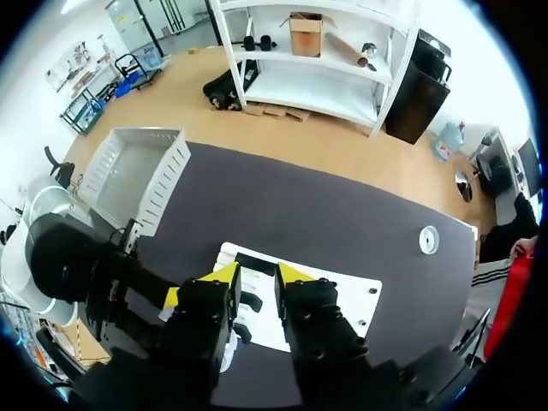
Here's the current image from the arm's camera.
Prompt: Which object, the white board at (346, 289) or the box at (141, 171), has more distance to the camera?
Response: The box

Prompt: checking depth order, the spot at pixel (172, 212) or the spot at pixel (273, 259) nearer the camera?
Response: The spot at pixel (273, 259)

Prompt: Need depth of the spot at pixel (181, 145) from the camera. In cm, please.
Response: Approximately 35 centimeters

Prompt: Tell me how far it is between the spot at pixel (368, 176) and the box at (141, 171). In cm, please.
Response: Approximately 129 centimeters

Prompt: Depth to the spot at pixel (328, 104), please. In cm, please.
Response: Approximately 120 centimeters

Prompt: How much further away from here is the spot at pixel (368, 176) than the spot at pixel (342, 288)? In cm, please.
Response: Approximately 87 centimeters

Prompt: How far is the white board at (346, 289) from the spot at pixel (172, 212)? In cm, please.
Response: Approximately 36 centimeters

